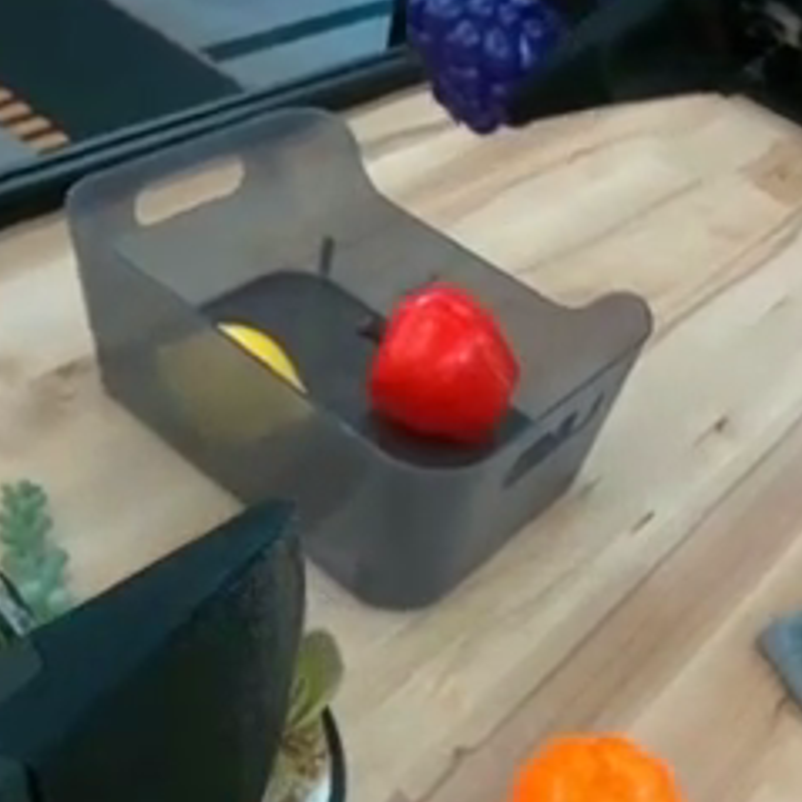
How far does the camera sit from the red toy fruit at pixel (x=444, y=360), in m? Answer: 0.420 m
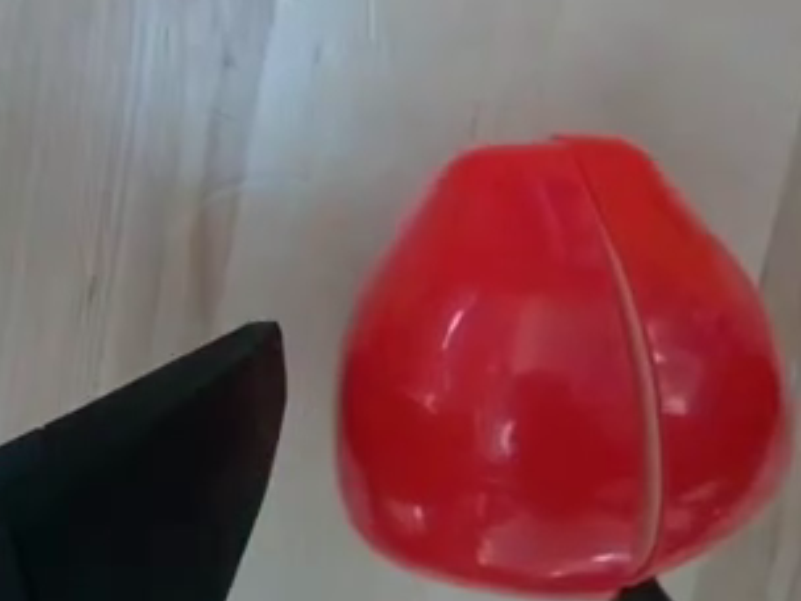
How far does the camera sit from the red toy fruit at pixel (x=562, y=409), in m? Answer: 0.092 m
